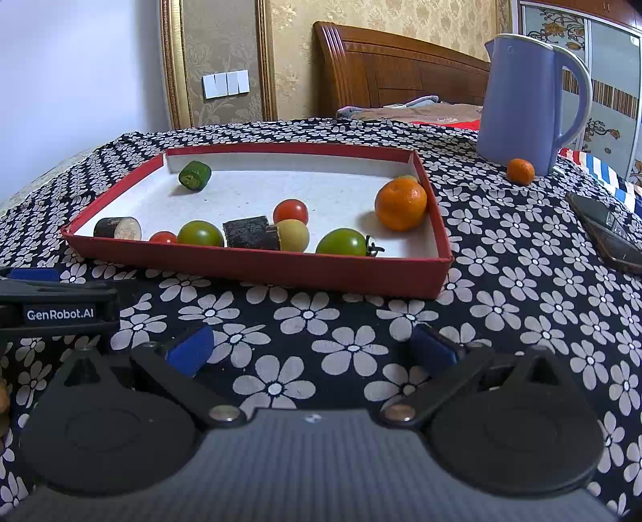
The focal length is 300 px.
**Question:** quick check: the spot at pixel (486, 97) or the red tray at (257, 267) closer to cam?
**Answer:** the red tray at (257, 267)

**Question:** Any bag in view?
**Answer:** no

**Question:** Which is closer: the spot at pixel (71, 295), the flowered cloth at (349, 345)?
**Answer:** the spot at pixel (71, 295)

